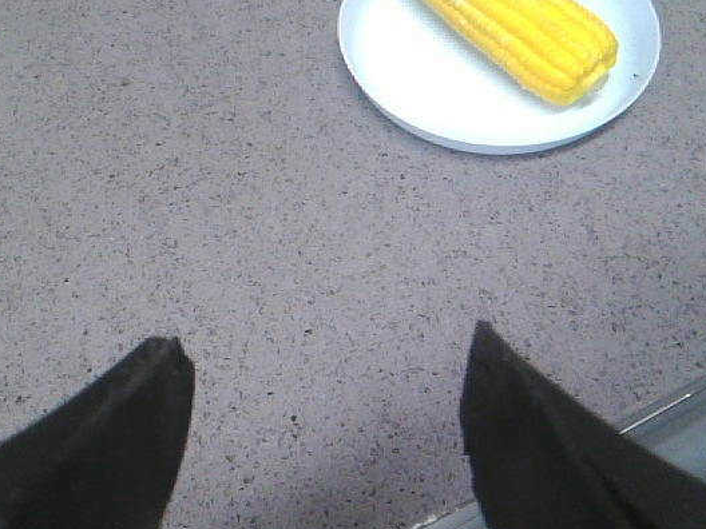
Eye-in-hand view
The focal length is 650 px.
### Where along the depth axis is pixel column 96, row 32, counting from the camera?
41.5 cm

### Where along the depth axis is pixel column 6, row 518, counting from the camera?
6.5 cm

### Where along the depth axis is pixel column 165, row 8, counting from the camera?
42.4 cm

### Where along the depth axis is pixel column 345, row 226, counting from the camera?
34.3 cm

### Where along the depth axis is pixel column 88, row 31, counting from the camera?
41.6 cm

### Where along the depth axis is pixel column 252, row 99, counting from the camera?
38.5 cm

